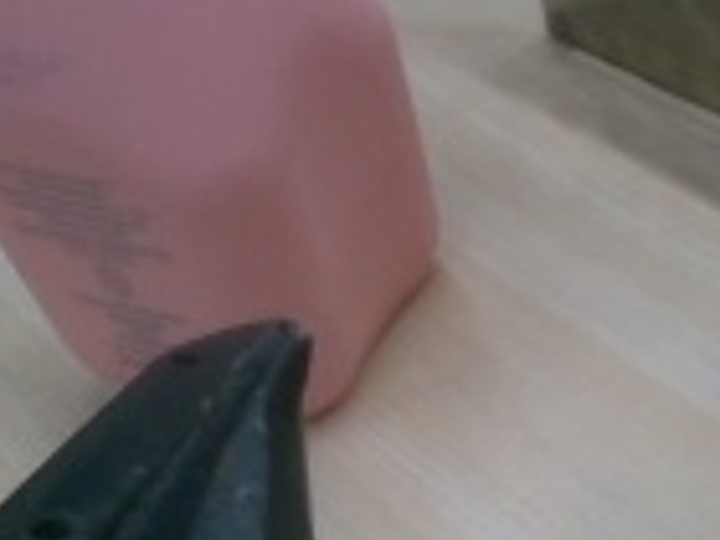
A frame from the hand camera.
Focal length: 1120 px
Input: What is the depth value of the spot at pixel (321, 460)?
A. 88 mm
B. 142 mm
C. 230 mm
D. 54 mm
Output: C
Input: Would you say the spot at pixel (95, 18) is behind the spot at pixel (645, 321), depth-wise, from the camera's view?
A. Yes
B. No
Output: B
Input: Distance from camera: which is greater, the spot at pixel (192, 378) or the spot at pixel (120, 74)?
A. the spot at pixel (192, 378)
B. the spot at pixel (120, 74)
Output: B
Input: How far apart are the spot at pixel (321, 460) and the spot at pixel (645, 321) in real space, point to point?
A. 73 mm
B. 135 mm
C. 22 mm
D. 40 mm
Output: A
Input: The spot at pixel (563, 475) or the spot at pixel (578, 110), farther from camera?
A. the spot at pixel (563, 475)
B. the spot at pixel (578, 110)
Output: B
